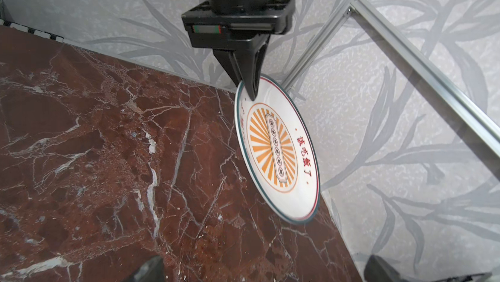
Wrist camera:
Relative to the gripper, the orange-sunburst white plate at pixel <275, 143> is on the right.
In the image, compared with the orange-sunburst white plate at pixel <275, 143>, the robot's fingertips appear lower.
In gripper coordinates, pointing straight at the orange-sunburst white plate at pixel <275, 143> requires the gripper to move down.
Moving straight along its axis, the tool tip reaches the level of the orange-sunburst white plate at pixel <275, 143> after 207 mm.
